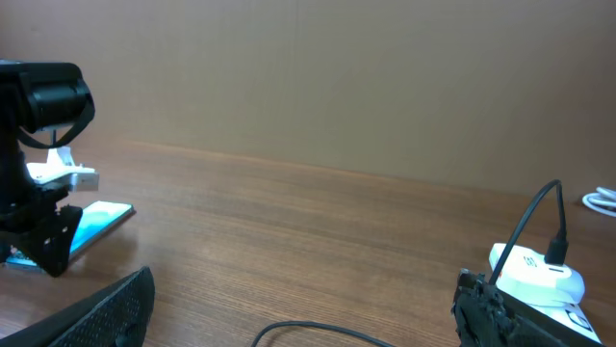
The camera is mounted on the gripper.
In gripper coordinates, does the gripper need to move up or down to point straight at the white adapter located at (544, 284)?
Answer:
You'd move down.
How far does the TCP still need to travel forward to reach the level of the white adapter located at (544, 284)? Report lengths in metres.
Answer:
0.148 m ahead.
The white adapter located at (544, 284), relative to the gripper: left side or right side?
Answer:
Looks like right.
